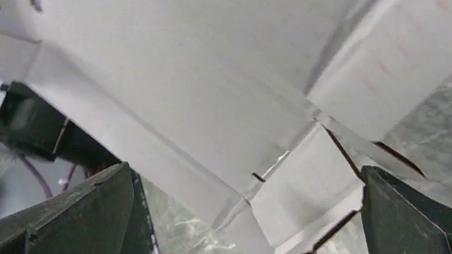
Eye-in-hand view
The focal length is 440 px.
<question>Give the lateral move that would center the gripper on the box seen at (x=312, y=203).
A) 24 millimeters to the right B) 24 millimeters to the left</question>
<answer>A) 24 millimeters to the right</answer>
